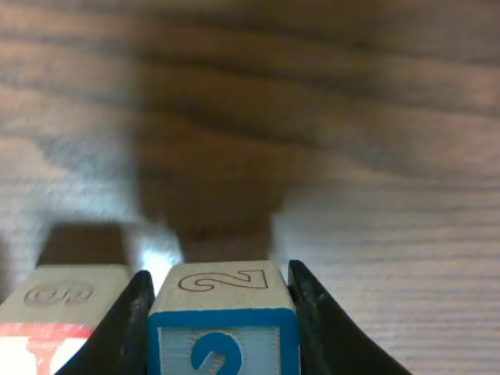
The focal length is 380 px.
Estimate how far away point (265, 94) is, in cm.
10.9
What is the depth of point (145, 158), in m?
0.112
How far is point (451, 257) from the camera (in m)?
0.119
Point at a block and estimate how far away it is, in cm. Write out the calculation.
Pixel: (221, 320)
Edges: (149, 318), (295, 318)
Apparent span = 295 - 149 = 146 px
Physical span ≈ 2.9 cm
Depth = focal length · physical span / apparent span = 380 · 2.9 / 146 = 7.5 cm
